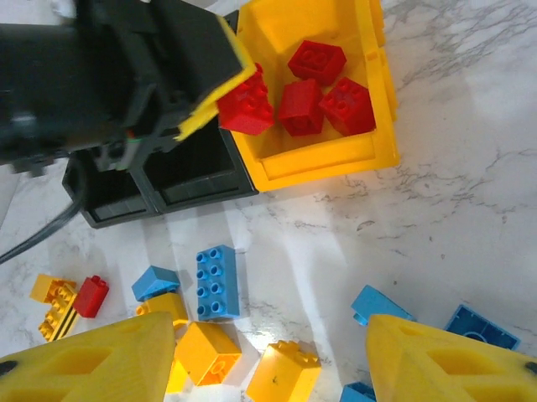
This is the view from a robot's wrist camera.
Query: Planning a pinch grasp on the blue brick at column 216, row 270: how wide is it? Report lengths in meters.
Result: The breadth of the blue brick at column 216, row 270 is about 0.04 meters.
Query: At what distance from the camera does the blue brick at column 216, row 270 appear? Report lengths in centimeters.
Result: The camera is separated from the blue brick at column 216, row 270 by 30 centimeters.
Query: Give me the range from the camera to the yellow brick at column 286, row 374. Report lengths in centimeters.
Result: From the lens, the yellow brick at column 286, row 374 is about 22 centimeters away.
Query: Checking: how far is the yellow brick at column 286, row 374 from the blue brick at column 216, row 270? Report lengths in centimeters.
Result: distance from the yellow brick at column 286, row 374 to the blue brick at column 216, row 270 is roughly 11 centimeters
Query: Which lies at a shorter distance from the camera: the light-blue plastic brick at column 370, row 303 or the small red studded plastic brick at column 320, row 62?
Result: From the camera's viewpoint, the closer of the light-blue plastic brick at column 370, row 303 and the small red studded plastic brick at column 320, row 62 is the light-blue plastic brick.
